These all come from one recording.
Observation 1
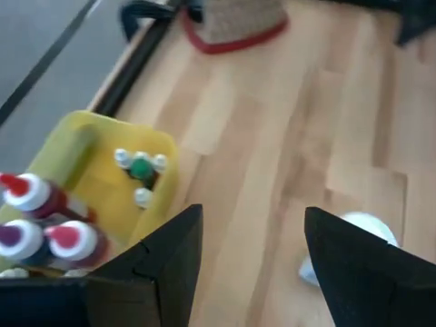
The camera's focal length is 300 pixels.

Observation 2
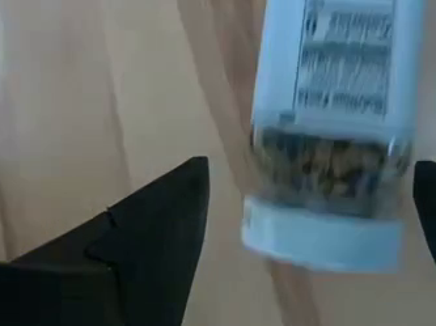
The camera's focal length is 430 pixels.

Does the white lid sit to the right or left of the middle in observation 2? right
